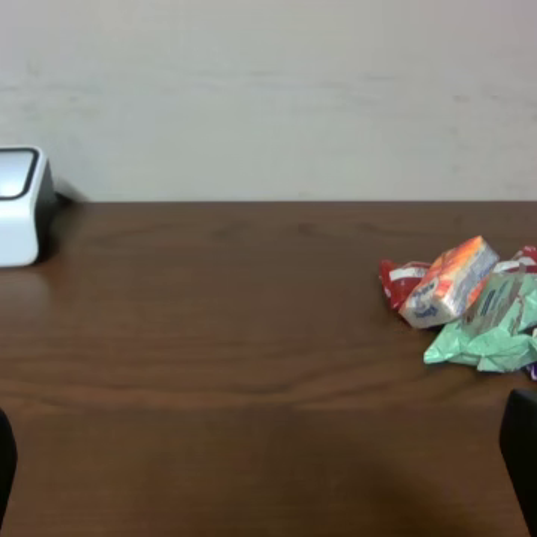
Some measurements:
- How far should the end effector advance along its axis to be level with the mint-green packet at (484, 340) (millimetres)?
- 214 millimetres
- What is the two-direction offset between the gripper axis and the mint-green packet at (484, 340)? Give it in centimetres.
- right: 16.5 centimetres; down: 11.6 centimetres
